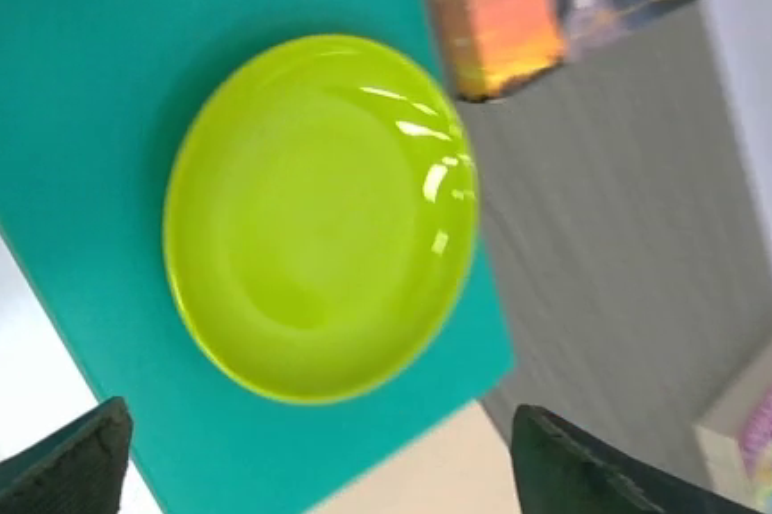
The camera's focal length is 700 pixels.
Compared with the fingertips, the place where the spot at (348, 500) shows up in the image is lower.
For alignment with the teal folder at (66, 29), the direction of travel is left.
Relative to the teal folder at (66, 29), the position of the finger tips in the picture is lower.
